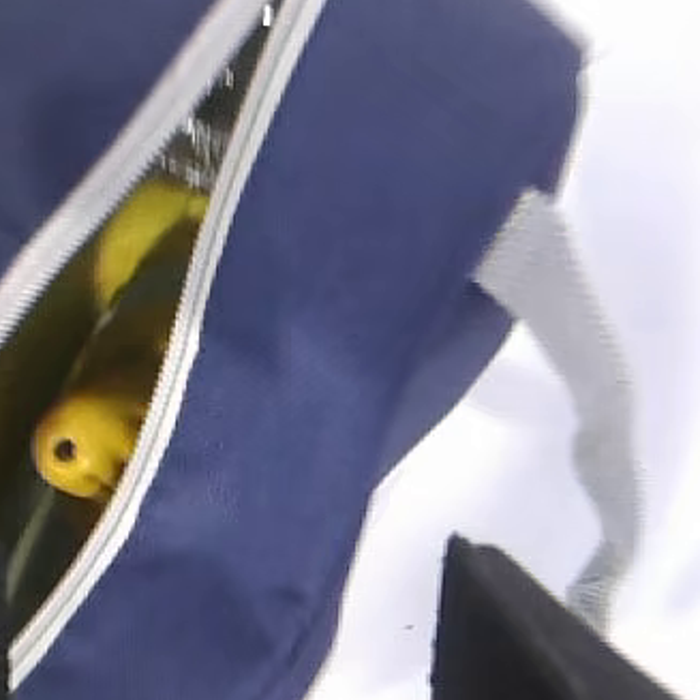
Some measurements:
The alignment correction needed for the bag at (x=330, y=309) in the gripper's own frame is 2.1 centimetres right and 1.3 centimetres up.
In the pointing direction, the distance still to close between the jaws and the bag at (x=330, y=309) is 7.0 centimetres.
